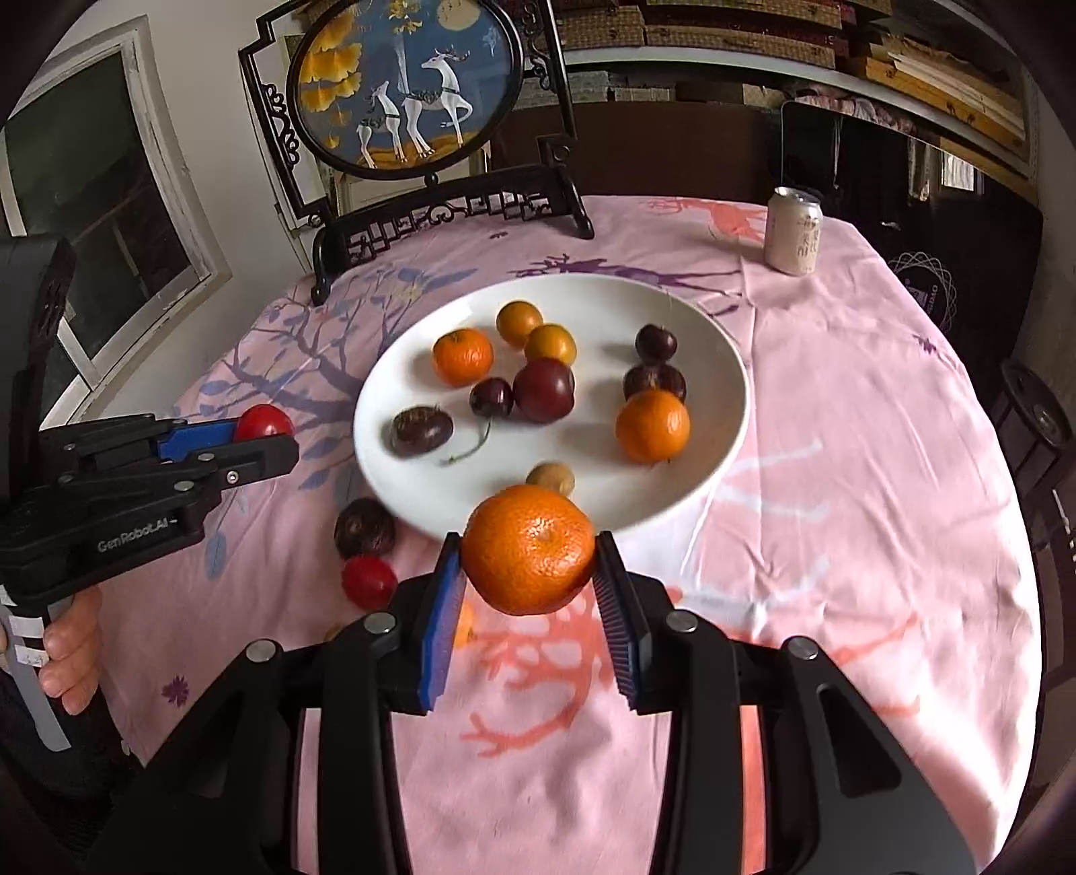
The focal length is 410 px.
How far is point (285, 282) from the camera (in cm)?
123.6
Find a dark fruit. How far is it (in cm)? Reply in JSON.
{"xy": [364, 523], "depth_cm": 21.9}
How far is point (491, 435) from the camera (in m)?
0.266
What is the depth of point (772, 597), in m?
0.169
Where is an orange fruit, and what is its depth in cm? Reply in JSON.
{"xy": [528, 542], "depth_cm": 10.5}
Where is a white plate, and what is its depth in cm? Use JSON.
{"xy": [603, 311], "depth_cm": 32.5}
